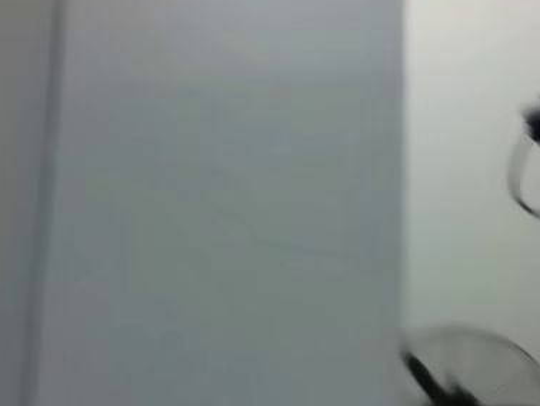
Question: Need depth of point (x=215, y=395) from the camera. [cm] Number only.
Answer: 88.9

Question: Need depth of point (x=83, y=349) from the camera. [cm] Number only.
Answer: 93.9

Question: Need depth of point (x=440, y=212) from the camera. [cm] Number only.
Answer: 205.4

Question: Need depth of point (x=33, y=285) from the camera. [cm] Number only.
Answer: 88.5

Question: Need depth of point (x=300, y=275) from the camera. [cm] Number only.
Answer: 88.8

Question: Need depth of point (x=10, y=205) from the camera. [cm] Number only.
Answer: 85.2

